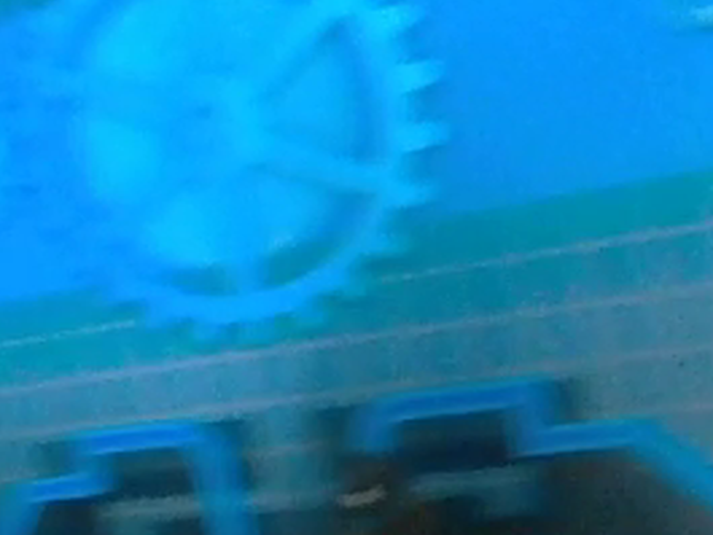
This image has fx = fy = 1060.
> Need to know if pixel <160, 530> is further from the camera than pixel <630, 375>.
yes
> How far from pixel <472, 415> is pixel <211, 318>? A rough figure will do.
0.18 metres
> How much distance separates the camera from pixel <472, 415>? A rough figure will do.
0.68 metres
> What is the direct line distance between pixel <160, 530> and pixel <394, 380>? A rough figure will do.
0.22 metres
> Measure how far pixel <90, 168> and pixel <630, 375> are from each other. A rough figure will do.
0.37 metres
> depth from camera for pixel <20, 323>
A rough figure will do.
0.75 metres
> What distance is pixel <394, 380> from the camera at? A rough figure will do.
0.69 metres
